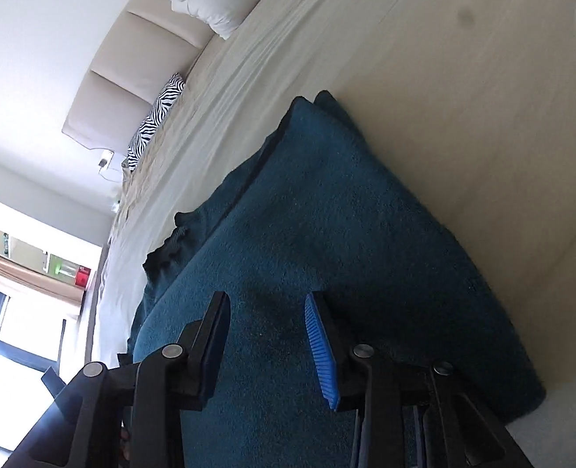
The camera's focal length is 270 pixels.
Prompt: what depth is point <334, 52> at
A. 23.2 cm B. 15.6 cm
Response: A. 23.2 cm

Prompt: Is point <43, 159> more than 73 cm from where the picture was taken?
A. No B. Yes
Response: B. Yes

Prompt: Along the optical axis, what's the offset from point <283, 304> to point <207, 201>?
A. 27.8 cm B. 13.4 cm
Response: B. 13.4 cm

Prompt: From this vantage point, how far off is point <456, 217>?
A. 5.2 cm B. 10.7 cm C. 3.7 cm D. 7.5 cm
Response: B. 10.7 cm

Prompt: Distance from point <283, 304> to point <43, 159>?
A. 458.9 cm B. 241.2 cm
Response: B. 241.2 cm

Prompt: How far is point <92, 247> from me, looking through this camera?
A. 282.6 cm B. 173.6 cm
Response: B. 173.6 cm

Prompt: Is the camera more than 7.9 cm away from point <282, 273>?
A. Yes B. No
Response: A. Yes

